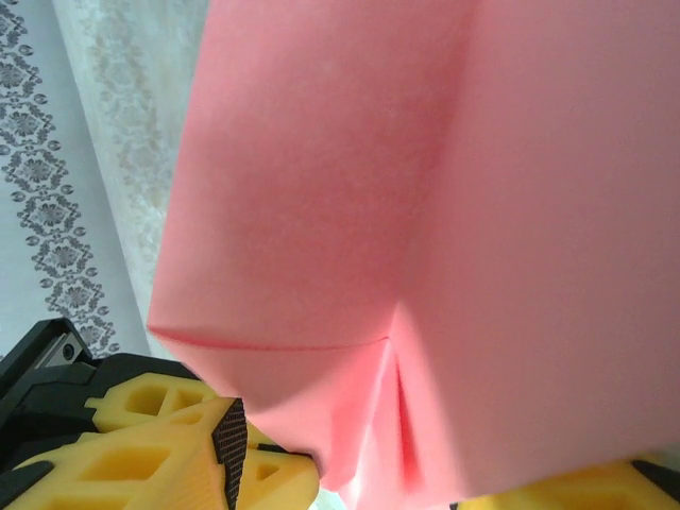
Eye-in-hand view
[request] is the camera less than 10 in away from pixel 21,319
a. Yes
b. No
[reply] b
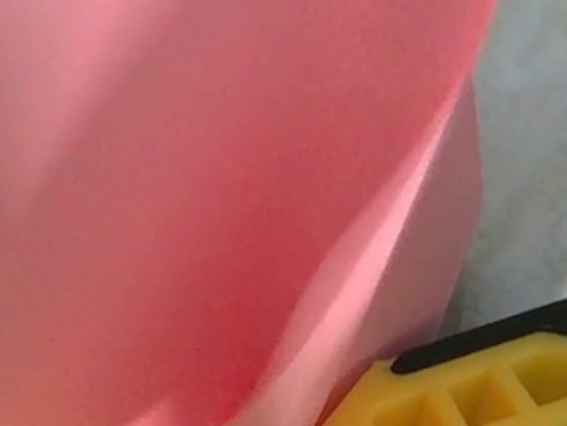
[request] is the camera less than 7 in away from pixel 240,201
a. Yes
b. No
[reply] a
